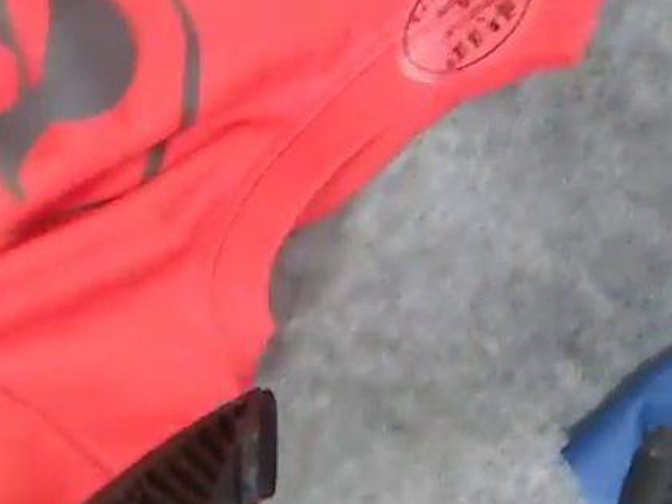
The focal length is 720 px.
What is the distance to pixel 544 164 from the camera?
0.207 metres

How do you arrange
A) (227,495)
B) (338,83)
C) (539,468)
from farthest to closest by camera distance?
1. (539,468)
2. (338,83)
3. (227,495)

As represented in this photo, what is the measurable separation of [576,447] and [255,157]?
0.134 metres

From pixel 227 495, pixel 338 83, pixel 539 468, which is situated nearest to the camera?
pixel 227 495

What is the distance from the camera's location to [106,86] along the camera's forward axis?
0.194m

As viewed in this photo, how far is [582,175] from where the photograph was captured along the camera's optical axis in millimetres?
209

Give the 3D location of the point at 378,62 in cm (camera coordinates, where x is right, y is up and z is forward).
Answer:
(1.1, 5.0, 19.5)

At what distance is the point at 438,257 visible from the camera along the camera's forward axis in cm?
21.5

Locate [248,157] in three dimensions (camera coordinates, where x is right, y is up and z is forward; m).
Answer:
(-0.025, 0.026, 0.202)

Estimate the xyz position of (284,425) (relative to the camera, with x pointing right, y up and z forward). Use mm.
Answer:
(-17, -57, 233)

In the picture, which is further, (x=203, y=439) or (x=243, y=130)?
(x=243, y=130)

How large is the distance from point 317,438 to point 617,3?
15.4 centimetres

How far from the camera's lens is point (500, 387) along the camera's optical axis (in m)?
0.231

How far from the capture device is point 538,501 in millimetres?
247

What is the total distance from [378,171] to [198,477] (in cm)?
11.9

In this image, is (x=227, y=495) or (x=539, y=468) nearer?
(x=227, y=495)

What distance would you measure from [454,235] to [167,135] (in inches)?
3.41

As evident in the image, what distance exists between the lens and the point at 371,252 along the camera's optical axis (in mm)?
213

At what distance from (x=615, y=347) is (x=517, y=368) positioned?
0.031m

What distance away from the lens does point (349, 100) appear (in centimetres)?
19.8

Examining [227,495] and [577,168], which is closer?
[227,495]

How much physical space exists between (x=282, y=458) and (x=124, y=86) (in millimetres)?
127

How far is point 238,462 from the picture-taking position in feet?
0.380
